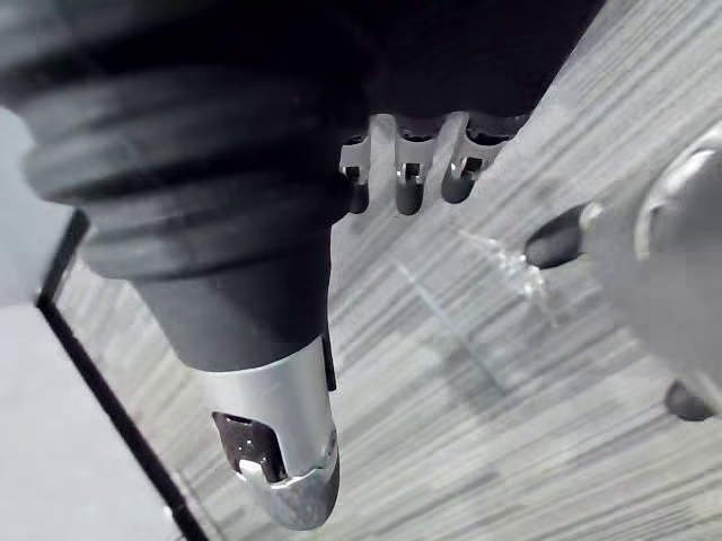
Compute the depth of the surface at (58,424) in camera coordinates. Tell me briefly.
It's roughly 85.0 cm from the lens.
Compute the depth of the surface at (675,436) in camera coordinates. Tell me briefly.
It's roughly 46.9 cm from the lens.
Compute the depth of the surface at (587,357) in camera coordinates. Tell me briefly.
It's roughly 50.1 cm from the lens.
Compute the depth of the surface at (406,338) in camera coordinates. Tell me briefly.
It's roughly 61.6 cm from the lens.
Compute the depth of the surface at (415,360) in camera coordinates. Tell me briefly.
It's roughly 61.5 cm from the lens.
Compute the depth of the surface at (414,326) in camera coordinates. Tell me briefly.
It's roughly 60.5 cm from the lens.
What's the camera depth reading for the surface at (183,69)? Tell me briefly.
I'd say 4.1 cm.
